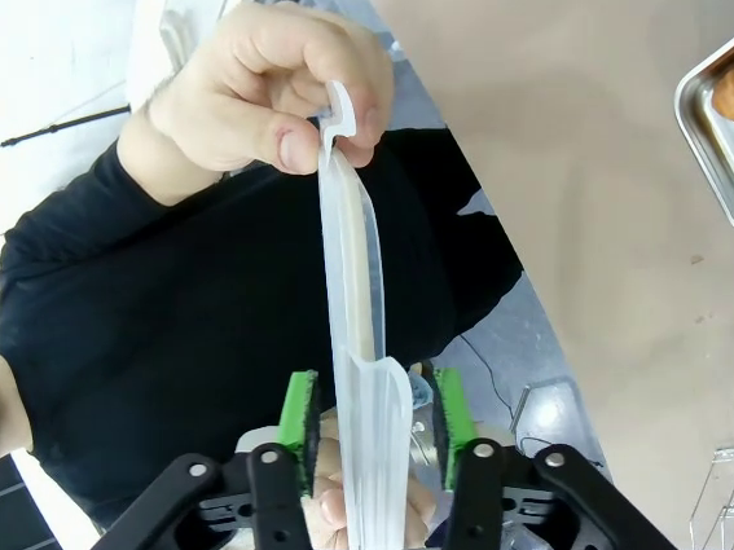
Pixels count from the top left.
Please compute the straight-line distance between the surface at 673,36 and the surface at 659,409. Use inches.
Roughly 14.1 in
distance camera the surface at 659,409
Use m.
Roughly 0.410 m
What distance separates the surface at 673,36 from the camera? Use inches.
Roughly 11.1 in
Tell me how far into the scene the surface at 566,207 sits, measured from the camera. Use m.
Roughly 0.428 m
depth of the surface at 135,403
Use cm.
Roughly 42.3 cm
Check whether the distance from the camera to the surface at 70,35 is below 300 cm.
Yes
